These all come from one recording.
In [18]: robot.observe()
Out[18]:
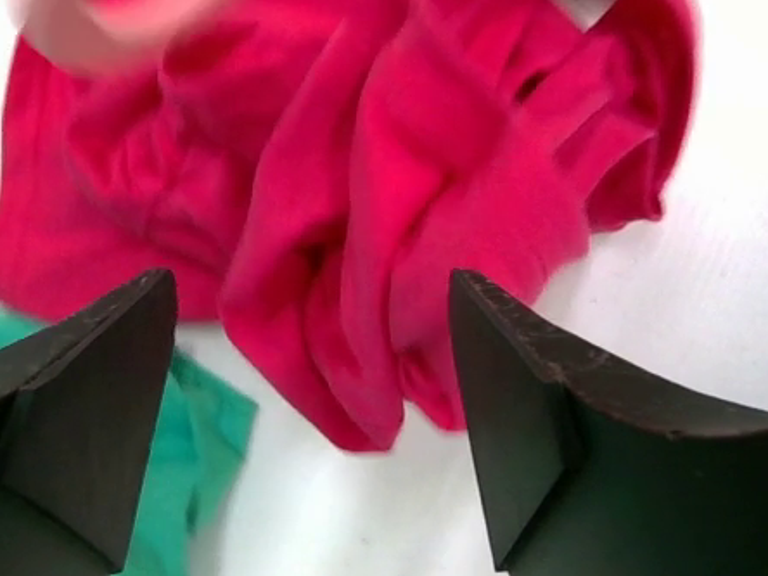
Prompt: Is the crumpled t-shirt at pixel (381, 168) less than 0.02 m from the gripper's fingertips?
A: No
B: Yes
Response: A: No

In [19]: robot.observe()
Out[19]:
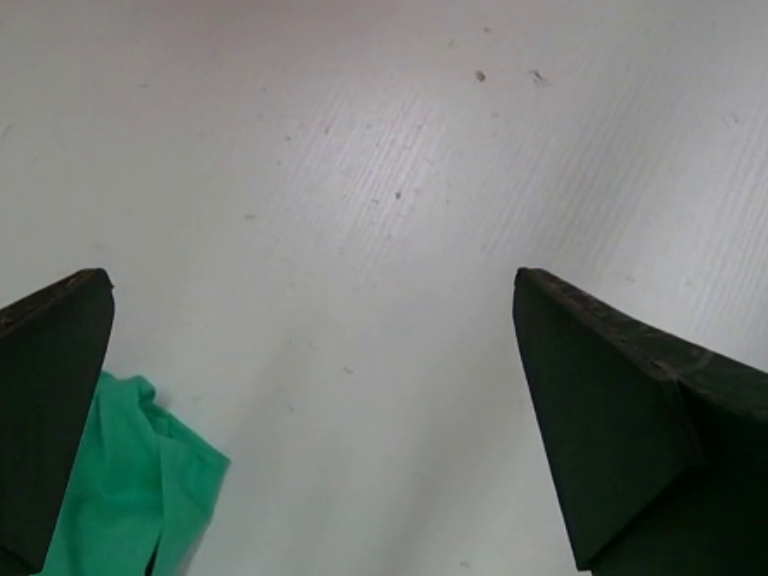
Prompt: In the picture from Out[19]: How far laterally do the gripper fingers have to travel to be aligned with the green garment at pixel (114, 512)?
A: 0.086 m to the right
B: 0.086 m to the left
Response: B: 0.086 m to the left

